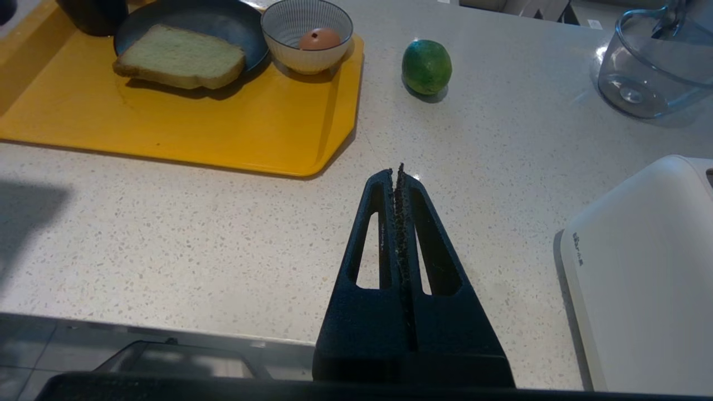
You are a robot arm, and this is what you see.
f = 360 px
If a function returns true when its first argument is nearer the camera, does `check(the white appliance at (637, 240), the bread at (184, 59))` return true?
[A] no
[B] yes

B

To centre the bread at (184, 59) in a zoomed-in view, which direction should the image itself be dragged, left or right?
[A] right
[B] left

A

A curtain drawn across the picture starting from the left side would cover which first, the white appliance at (637, 240) or the lime at (426, 68)?
[A] the lime
[B] the white appliance

A

If a divider were set up midway between the lime at (426, 68) and the white appliance at (637, 240), which compartment would the white appliance at (637, 240) end up in, from the camera's view: right or left?
[A] left
[B] right

B

If a point cloud filter discards everything nearer than a cutoff distance, which of the white appliance at (637, 240) or the lime at (426, 68) could survive while the other is cut?
[A] the lime
[B] the white appliance

A

